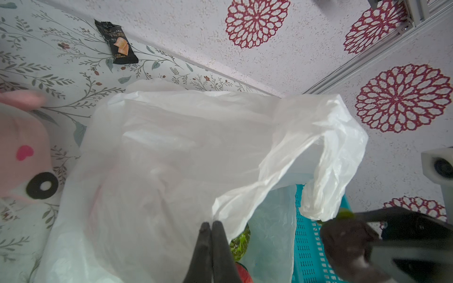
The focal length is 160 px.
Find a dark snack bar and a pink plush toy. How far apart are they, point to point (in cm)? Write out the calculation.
Dark snack bar: at (111, 31), depth ≈ 32.4 cm
Pink plush toy: at (29, 181), depth ≈ 16.9 cm
Offset across the image ≈ 25.3 cm
Depth offset = 32.4 − 16.9 = 15.5 cm
Distance = √(offset across the image² + depth offset²) = √(25.3² + 15.5²) = 29.7 cm
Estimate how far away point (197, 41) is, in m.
0.451
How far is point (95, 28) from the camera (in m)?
0.339
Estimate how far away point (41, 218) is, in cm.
18.8
